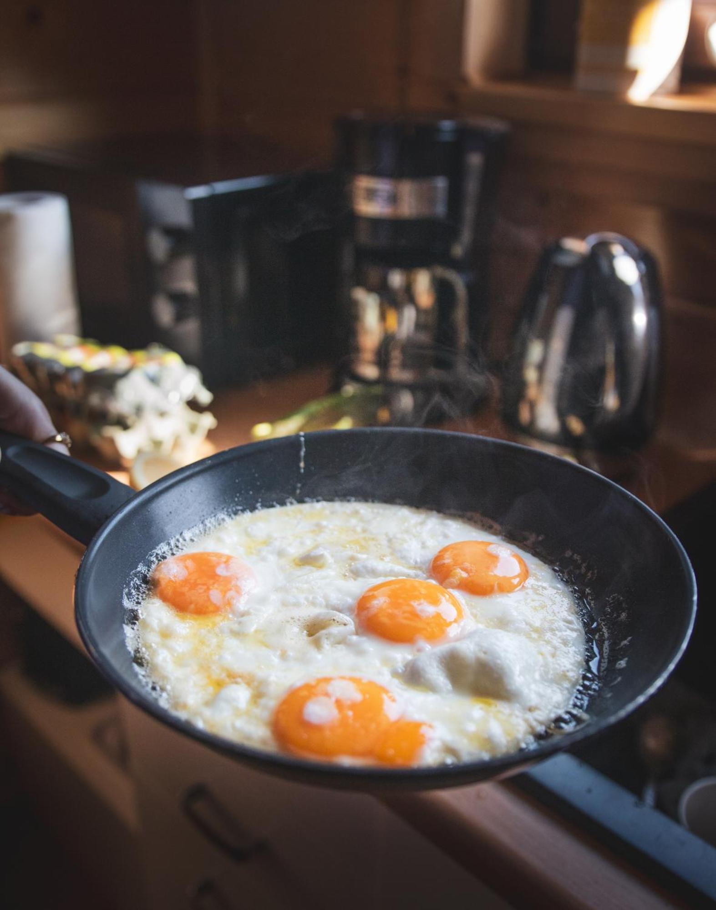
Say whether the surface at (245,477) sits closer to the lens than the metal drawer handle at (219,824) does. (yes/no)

yes

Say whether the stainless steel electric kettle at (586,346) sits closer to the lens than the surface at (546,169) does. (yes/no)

yes

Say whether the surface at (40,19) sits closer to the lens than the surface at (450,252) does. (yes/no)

no

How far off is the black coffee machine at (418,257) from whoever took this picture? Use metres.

about 1.31 meters

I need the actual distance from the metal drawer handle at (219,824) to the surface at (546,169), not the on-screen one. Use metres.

about 0.77 meters

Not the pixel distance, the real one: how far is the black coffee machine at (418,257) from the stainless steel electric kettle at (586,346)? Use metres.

about 0.22 meters

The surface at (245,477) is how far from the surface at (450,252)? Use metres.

about 0.49 meters

